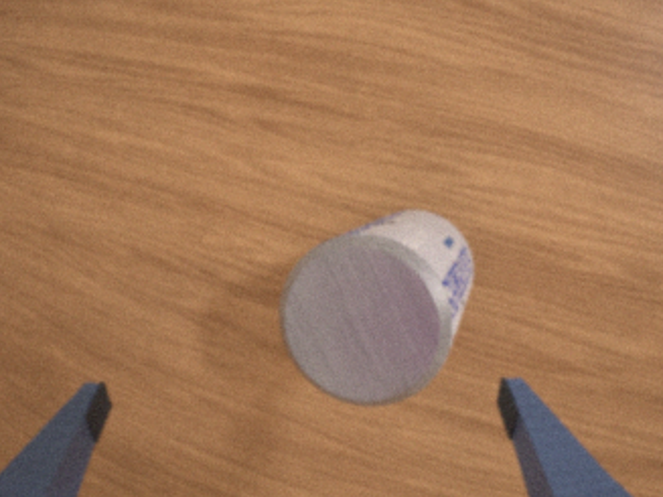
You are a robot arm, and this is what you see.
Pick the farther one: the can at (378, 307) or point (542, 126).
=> Point (542, 126)
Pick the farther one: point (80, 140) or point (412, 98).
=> Point (80, 140)
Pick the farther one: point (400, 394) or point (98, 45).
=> Point (98, 45)
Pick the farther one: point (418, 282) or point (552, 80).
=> Point (552, 80)
